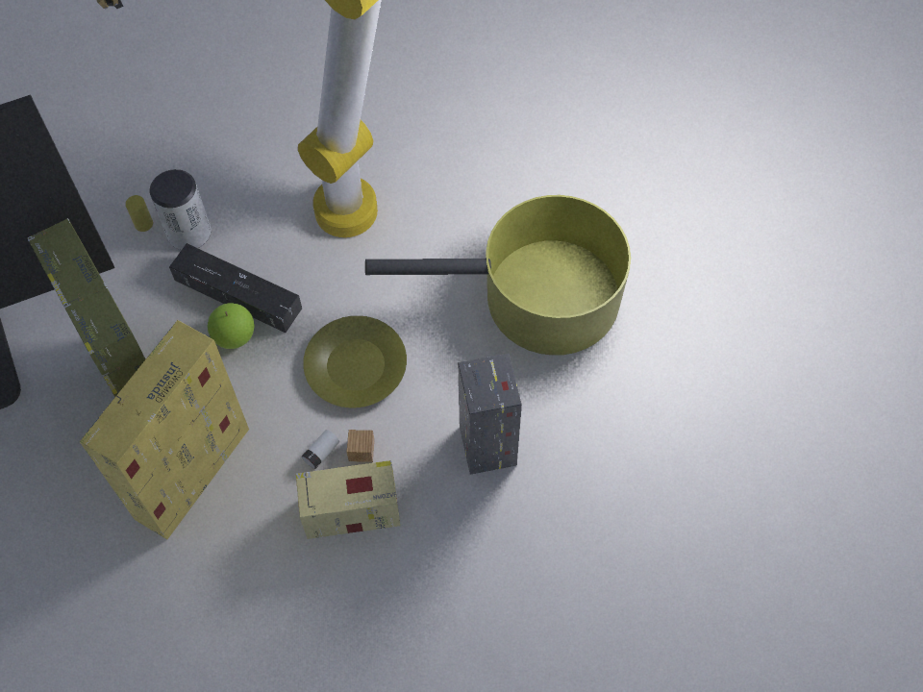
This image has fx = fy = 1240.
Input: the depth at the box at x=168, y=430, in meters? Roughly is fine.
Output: 1.5
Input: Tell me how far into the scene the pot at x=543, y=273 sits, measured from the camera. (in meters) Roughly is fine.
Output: 1.8
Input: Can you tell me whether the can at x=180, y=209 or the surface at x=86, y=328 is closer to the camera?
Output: surface at x=86, y=328
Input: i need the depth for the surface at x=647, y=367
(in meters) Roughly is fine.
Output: 1.8
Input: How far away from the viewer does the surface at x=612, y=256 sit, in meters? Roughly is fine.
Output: 1.8
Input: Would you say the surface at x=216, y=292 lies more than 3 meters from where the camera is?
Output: No
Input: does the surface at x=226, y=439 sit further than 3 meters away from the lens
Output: No
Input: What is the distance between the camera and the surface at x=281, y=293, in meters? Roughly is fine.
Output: 1.8
